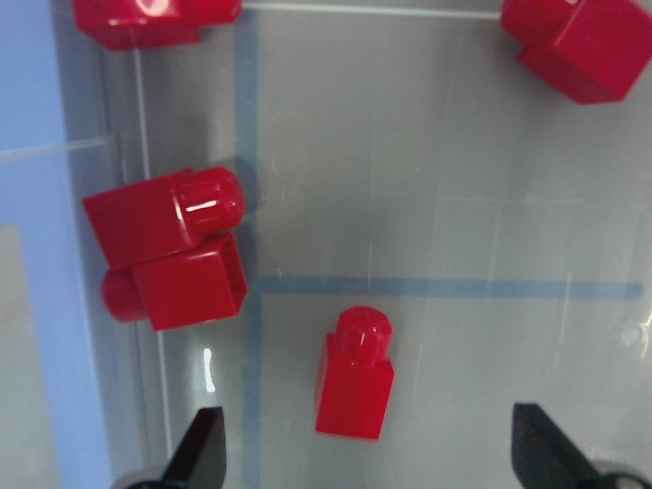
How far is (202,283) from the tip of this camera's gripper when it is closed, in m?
0.09

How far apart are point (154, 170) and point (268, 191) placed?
0.05 metres

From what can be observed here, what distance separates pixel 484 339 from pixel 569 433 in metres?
0.08

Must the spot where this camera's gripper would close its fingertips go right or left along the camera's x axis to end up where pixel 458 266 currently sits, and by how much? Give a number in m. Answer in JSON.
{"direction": "right", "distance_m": 0.054}

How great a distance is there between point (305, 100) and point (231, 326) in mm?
118

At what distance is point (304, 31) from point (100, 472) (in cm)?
22.1

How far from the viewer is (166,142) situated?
0.22 metres

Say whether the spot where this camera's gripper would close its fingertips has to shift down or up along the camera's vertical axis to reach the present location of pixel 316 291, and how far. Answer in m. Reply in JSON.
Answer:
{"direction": "up", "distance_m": 0.034}

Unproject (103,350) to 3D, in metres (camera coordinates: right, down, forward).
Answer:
(-0.103, 0.048, 0.217)

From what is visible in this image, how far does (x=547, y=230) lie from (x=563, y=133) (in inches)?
1.86

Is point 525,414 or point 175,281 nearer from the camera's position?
point 525,414

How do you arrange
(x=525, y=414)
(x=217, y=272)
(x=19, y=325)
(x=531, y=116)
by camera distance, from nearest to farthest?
(x=525, y=414) < (x=19, y=325) < (x=217, y=272) < (x=531, y=116)

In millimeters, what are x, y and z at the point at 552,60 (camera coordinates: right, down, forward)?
(90, -74, 189)

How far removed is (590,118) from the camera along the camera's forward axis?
0.22 meters

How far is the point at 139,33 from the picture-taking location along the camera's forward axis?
0.584ft

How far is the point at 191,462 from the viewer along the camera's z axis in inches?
4.52

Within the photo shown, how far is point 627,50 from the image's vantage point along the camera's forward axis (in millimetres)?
180

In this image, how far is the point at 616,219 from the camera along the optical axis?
0.775 ft

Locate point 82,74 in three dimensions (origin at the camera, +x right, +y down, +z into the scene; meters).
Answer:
(-0.100, -0.070, 0.191)

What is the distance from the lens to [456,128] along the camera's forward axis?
0.22 m

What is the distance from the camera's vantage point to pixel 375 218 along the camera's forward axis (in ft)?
0.76

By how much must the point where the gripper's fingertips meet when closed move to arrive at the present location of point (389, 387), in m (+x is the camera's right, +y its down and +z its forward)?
(0.015, 0.006, 0.052)

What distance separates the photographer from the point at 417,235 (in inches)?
9.21

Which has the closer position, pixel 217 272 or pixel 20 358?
pixel 20 358

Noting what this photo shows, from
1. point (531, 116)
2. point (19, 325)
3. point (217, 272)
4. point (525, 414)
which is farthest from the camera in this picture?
point (531, 116)

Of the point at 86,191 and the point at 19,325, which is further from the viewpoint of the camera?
the point at 86,191

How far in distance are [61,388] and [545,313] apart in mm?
230
